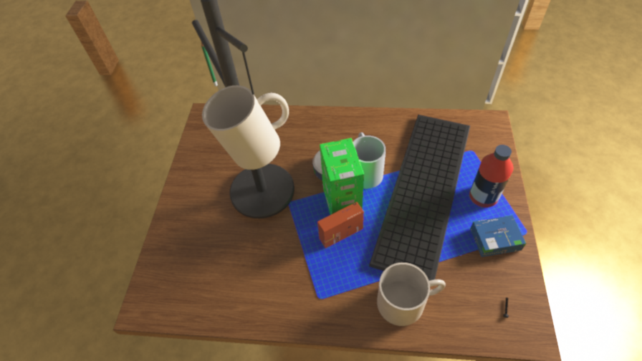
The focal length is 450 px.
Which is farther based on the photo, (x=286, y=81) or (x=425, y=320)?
(x=286, y=81)

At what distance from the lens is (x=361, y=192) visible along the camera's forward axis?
89.5 centimetres

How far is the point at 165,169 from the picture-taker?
2210 mm

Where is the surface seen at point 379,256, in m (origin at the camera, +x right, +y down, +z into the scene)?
(0.118, 0.152, 0.899)

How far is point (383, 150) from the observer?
0.969m

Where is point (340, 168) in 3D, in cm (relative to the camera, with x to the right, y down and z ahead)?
(3.8, -2.3, 85.7)

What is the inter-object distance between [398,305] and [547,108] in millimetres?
1885

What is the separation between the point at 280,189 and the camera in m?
1.011

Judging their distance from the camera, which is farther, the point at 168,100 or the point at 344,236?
the point at 168,100

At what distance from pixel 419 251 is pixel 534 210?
4.255ft

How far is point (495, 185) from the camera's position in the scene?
0.902m

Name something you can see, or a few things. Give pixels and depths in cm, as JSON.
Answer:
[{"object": "box", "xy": [341, 175], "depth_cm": 84.8}, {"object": "mug", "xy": [249, 134], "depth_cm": 63.5}]

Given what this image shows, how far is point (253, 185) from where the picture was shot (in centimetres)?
102.2

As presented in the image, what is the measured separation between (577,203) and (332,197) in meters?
1.556

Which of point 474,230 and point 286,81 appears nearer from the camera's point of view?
point 474,230

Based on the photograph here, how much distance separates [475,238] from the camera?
0.921 m

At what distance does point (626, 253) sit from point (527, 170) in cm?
51.7

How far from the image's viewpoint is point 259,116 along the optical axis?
64.0 cm
